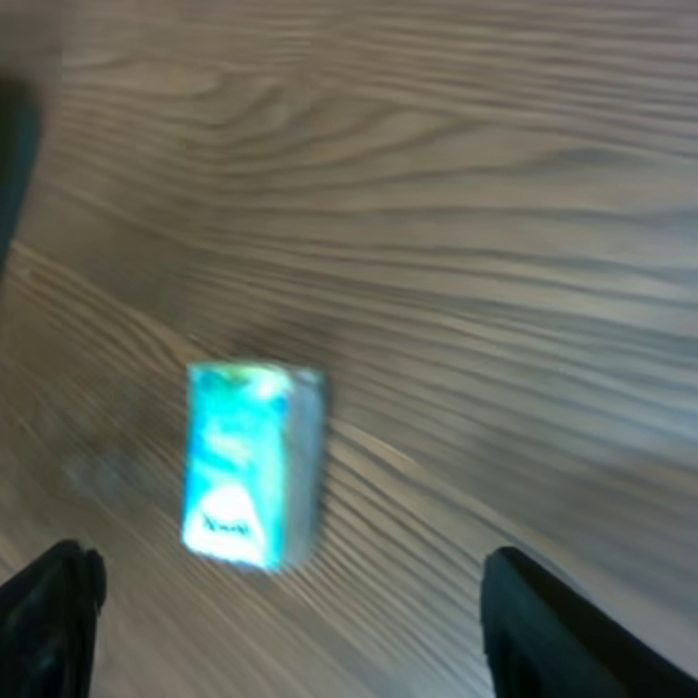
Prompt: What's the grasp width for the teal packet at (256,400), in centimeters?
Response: 5.2

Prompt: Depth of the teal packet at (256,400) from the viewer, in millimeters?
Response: 229

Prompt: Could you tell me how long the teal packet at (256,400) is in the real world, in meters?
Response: 0.073

